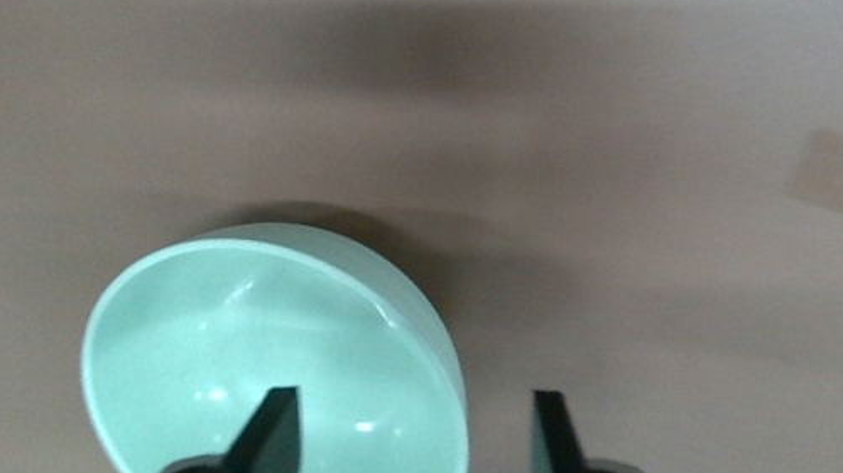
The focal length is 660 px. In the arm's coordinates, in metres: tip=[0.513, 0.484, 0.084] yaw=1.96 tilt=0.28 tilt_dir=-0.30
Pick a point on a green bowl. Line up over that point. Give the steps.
Green bowl: pixel (357, 358)
Spot straight below the gripper: (436, 373)
Offset right in the image ≈ -0.043 m
Offset up in the image ≈ -0.037 m, after correcting for the viewing angle (in raw pixels, the point is above the landing spot)
Image right, in the arm's axes = (cos(yaw), sin(yaw)) = (cos(1.96), sin(1.96)) = (-0.379, 0.925)
Image up, in the arm's axes = (-sin(yaw), cos(yaw)) = (-0.925, -0.379)
Move = offset right · image right + offset up · image up = -0.043 · (-0.379, 0.925) + (-0.037) · (-0.925, -0.379) = (0.051, -0.026) m
Target = tip + move = (0.513, 0.484) + (0.051, -0.026) = (0.564, 0.458) m
Length of the move = √(0.051² + (-0.026)²) = 0.057 m
Lined up already (within 0.02 m)? 0.057 ≥ 0.02, so no
